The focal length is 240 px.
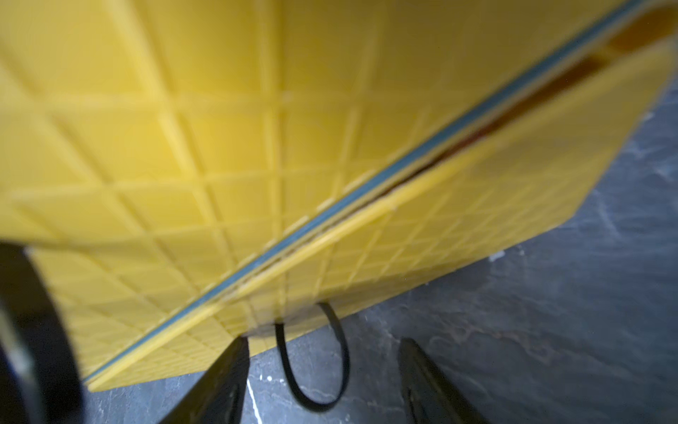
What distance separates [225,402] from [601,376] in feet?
0.345

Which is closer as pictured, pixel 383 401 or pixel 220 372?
pixel 220 372

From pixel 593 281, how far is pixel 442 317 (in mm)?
46

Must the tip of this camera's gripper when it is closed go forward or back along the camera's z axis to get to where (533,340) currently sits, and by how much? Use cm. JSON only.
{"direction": "back", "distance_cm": 1.8}

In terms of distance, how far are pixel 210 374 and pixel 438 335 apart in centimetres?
8.0

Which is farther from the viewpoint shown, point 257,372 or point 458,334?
point 257,372

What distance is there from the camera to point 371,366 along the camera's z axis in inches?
4.02

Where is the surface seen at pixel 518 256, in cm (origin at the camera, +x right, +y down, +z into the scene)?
(6.9, 1.5, 8.5)

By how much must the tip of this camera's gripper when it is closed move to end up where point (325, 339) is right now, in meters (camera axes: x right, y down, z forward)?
(-0.006, 0.008, 0.024)

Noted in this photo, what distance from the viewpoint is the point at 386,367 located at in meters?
0.099

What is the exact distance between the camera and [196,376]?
0.544 feet

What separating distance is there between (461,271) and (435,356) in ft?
0.104

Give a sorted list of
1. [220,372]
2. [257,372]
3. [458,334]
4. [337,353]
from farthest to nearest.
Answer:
[257,372] → [337,353] → [458,334] → [220,372]

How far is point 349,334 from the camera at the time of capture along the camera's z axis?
4.40 inches

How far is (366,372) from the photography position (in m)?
0.103

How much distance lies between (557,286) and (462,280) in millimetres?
27

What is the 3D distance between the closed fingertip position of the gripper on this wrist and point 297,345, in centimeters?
4.0

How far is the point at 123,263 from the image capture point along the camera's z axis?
4.5cm

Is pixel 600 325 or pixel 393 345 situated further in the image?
pixel 393 345

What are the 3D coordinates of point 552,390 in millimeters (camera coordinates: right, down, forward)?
(68, 50, 71)

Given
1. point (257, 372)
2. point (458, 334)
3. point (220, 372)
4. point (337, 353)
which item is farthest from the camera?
point (257, 372)

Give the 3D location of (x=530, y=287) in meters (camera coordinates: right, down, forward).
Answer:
(0.069, 0.024, 0.080)

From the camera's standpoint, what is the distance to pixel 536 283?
0.262 feet

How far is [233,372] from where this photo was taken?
0.240ft

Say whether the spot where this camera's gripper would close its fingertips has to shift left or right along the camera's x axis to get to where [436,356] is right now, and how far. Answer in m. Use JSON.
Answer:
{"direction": "right", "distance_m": 0.037}

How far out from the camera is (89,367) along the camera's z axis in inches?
3.10

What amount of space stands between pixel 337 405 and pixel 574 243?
0.351ft
